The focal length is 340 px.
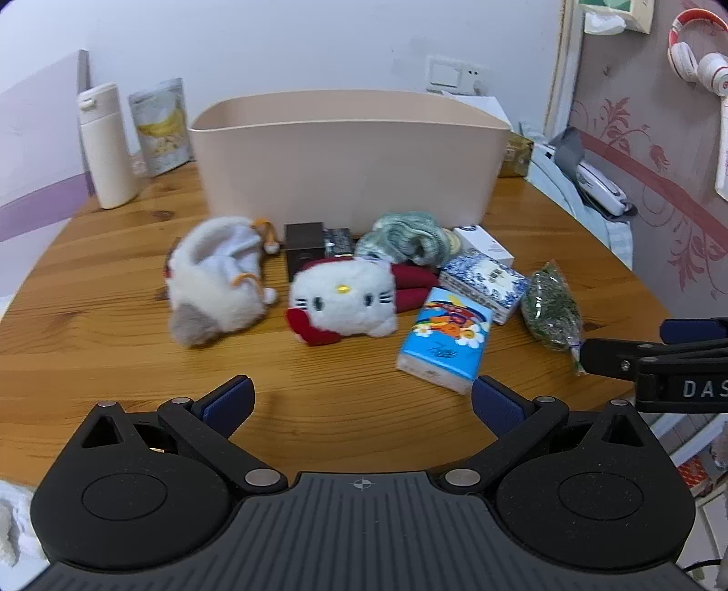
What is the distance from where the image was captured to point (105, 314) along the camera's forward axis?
227 millimetres

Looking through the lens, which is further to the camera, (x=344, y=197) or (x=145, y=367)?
(x=344, y=197)

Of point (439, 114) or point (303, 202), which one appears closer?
point (303, 202)

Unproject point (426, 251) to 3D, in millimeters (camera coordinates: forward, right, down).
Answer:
(229, 44, -32)

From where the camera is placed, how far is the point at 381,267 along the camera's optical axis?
0.212 m

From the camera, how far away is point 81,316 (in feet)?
0.733

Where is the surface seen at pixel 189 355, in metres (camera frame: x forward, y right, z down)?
(0.207, -0.118, 0.039)

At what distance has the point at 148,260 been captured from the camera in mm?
286

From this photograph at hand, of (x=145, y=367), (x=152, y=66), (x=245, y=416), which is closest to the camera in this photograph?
(x=245, y=416)

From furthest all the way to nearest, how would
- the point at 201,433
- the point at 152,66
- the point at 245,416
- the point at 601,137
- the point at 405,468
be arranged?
the point at 601,137 > the point at 152,66 > the point at 405,468 > the point at 245,416 > the point at 201,433

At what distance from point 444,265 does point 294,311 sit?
125 mm

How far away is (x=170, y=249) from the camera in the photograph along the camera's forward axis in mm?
300

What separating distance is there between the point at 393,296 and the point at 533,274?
111 millimetres

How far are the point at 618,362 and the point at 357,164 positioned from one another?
0.221 m

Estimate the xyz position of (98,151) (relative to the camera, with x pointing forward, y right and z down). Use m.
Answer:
(0.316, -0.351, -0.194)

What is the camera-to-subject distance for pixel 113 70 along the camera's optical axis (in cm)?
45.9

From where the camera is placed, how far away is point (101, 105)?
0.281 meters

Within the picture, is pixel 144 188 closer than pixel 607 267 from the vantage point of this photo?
No

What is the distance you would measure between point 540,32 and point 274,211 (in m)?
0.893

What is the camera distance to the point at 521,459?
67mm

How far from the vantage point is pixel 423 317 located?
0.212 m

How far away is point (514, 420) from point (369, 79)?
0.761 metres

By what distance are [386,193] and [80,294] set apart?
30.5 centimetres
